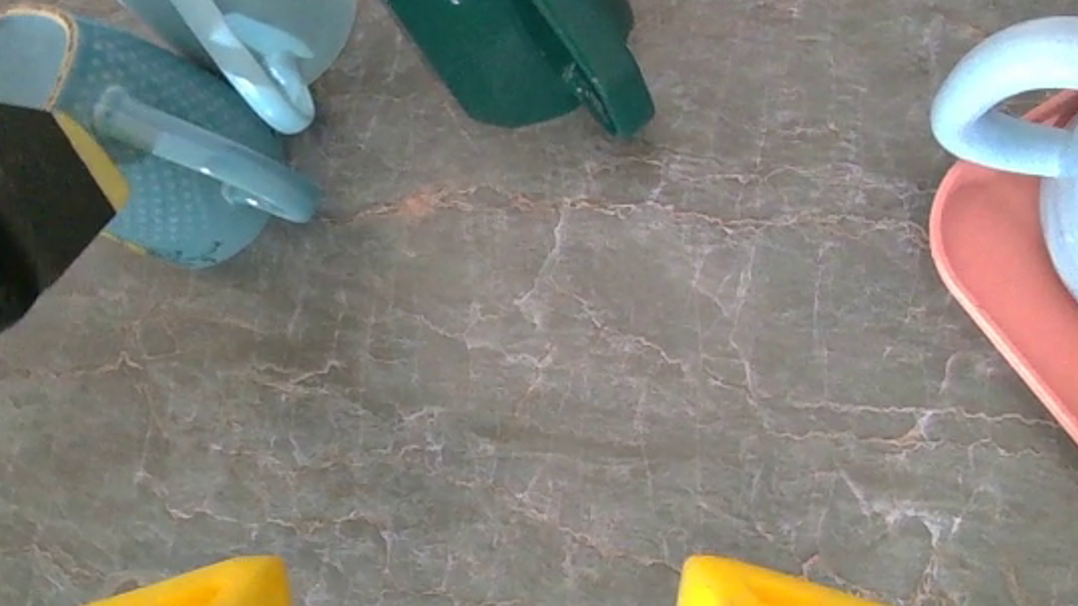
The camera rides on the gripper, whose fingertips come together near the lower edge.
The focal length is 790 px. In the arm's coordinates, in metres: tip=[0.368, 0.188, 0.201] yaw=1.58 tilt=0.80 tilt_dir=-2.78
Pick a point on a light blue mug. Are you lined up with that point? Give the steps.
Light blue mug: pixel (203, 165)
Where the gripper would land, going straight down: (666, 550)
Gap right in the image ≈ -0.142 m
Gap up in the image ≈ 0.128 m
Image right, in the arm's axes = (cos(yaw), sin(yaw)) = (cos(1.58), sin(1.58)) = (-0.009, 1.000)
Image up, in the arm's axes = (-sin(yaw), cos(yaw)) = (-1.000, -0.009)
Move = gap right × image right + gap up × image up = -0.142 × (-0.009, 1.000) + 0.128 × (-1.000, -0.009) = (-0.127, -0.143) m
Goal = tip + move = (0.368, 0.188) + (-0.127, -0.143) = (0.241, 0.045) m
Distance to move = √((-0.127)² + (-0.143)²) = 0.191 m
Lined up (within 0.02 m)? 0.191 ≥ 0.02, so no
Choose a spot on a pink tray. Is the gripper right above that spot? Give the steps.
Pink tray: pixel (984, 219)
Where the gripper would land, going straight down: (666, 550)
Gap right in the image ≈ 0.106 m
Gap up in the image ≈ 0.100 m
Image right, in the arm's axes = (cos(yaw), sin(yaw)) = (cos(1.58), sin(1.58)) = (-0.009, 1.000)
Image up, in the arm's axes = (-sin(yaw), cos(yaw)) = (-1.000, -0.009)
Move = gap right × image right + gap up × image up = 0.106 × (-0.009, 1.000) + 0.100 × (-1.000, -0.009) = (-0.101, 0.105) m
Goal = tip + move = (0.368, 0.188) + (-0.101, 0.105) = (0.267, 0.293) m
Distance to move = √((-0.101)² + 0.105²) = 0.146 m
Lined up (within 0.02 m)? 0.146 ≥ 0.02, so no
